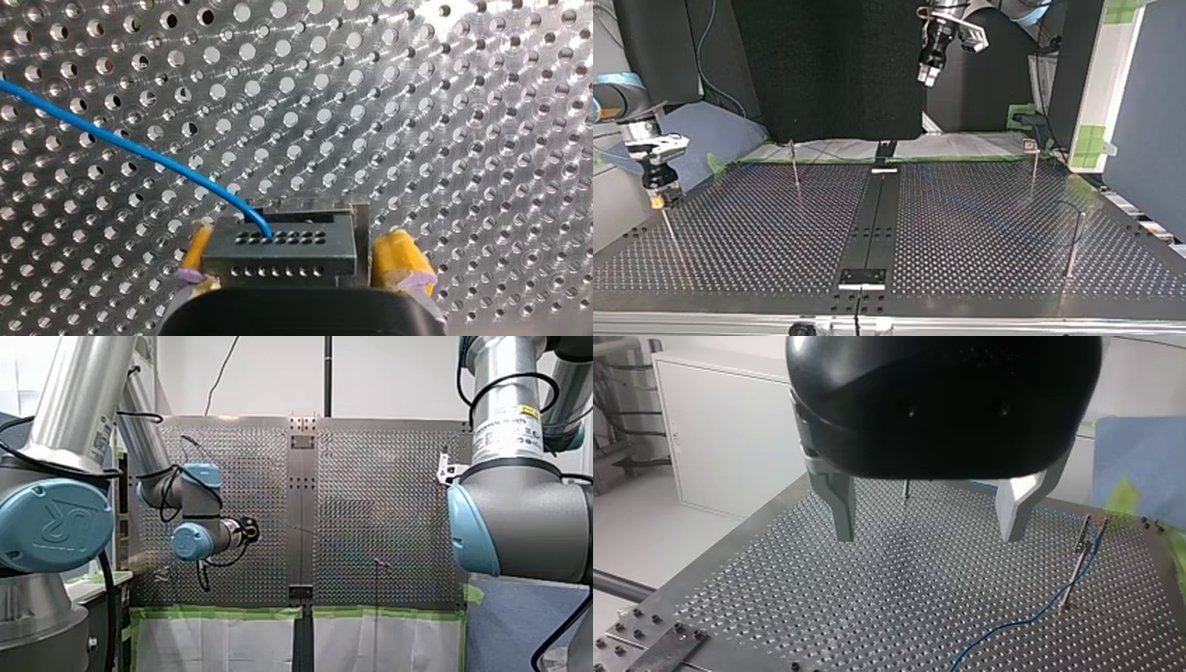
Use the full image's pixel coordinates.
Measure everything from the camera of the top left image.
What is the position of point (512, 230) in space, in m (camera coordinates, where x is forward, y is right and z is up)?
(0.275, 0.139, -0.033)

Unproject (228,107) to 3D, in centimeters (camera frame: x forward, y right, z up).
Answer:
(24.5, -4.1, 4.2)

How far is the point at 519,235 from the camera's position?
0.908ft

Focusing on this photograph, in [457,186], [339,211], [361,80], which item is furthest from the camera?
[457,186]

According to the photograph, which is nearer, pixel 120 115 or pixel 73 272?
pixel 120 115

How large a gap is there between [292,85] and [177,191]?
0.096m

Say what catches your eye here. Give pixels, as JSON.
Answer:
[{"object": "connector", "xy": [292, 242]}]

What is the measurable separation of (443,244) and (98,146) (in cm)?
22.4

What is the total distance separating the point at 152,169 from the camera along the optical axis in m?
0.255

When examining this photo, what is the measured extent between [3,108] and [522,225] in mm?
324

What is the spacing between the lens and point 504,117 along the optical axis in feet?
0.827

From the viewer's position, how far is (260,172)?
25.8 cm

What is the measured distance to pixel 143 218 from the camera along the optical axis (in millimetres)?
265

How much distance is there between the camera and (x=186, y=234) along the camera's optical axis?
10.60 inches

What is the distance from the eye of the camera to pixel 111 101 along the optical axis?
242 mm

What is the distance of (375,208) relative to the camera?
0.879ft

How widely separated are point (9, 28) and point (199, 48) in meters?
0.103
